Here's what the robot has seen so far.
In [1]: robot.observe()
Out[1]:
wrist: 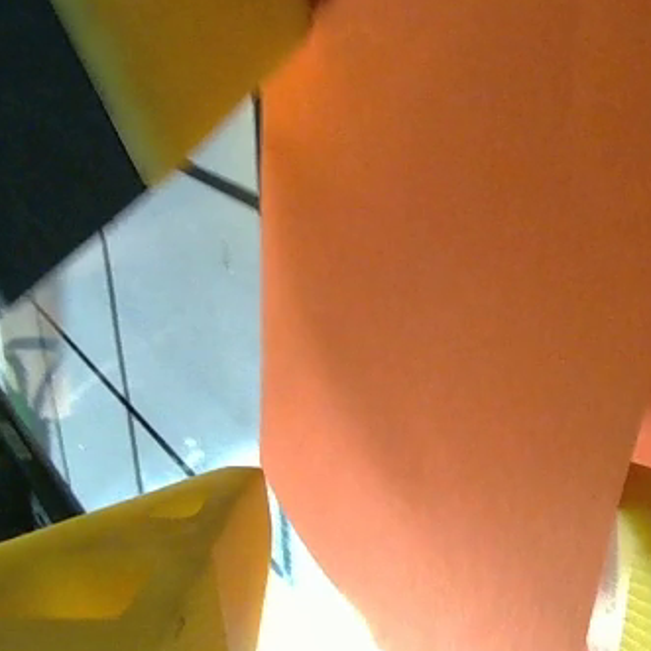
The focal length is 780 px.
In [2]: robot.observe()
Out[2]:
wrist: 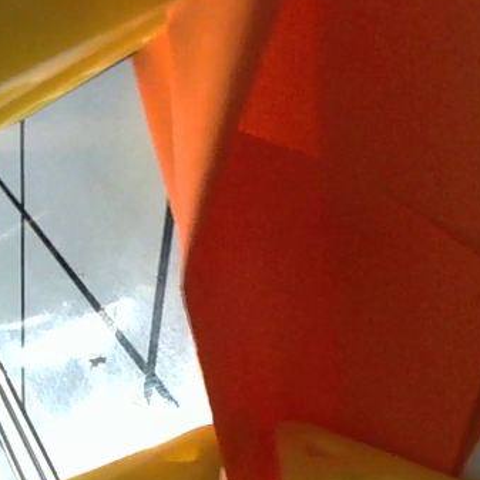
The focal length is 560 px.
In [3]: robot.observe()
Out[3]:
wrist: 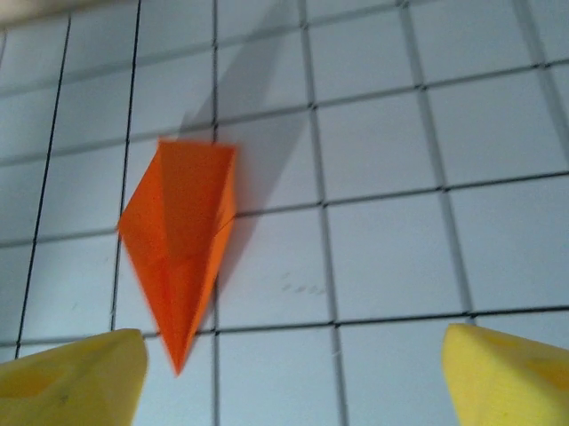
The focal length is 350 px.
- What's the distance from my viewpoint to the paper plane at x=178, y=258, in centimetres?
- 28.8 centimeters
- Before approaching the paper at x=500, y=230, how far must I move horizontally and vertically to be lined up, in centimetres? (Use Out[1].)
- 1.1 centimeters to the right; 2.4 centimeters up
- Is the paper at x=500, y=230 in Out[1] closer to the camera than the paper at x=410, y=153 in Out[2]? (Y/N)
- N
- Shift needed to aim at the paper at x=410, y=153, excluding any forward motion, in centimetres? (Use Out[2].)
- 2.0 centimeters to the right; 5.1 centimeters up
